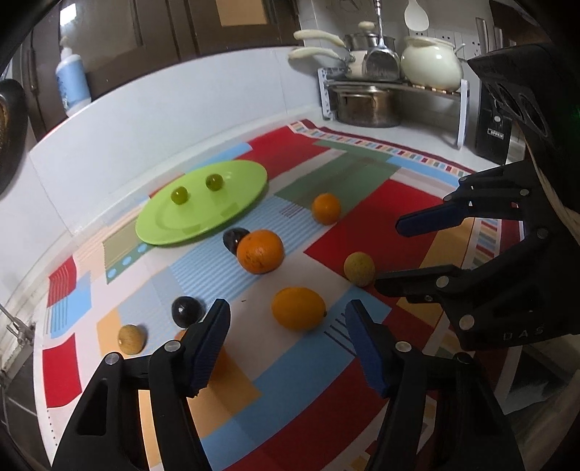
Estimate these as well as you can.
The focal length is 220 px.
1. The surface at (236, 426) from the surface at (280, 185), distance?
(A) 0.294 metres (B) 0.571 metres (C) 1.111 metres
A
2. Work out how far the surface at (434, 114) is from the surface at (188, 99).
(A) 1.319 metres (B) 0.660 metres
B
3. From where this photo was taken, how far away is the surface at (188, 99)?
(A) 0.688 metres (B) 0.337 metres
B
